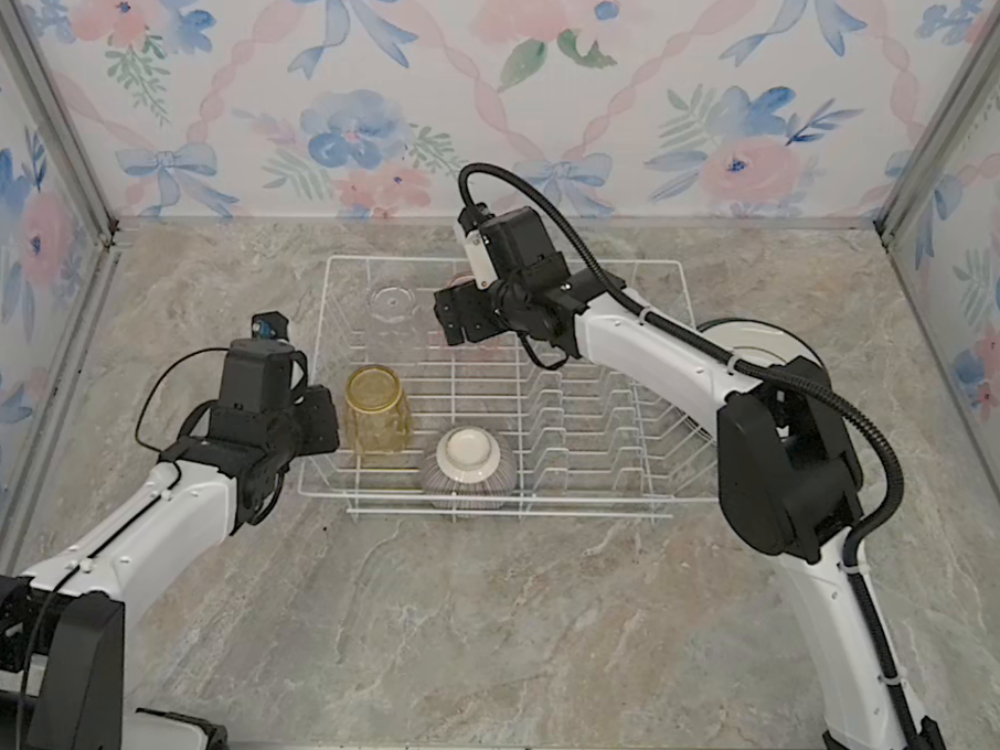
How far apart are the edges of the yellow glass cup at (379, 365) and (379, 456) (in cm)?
10.2
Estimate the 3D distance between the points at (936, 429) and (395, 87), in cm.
80.7
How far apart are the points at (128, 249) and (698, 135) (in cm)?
83.3
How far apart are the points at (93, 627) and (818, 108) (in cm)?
106.8
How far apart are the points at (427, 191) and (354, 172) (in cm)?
11.1
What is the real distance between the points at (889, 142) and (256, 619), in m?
1.03
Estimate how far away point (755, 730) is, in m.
0.80
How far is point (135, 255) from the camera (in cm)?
120.3
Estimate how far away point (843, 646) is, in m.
0.63
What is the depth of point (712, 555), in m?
0.91
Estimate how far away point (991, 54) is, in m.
1.01
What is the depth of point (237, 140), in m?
1.15
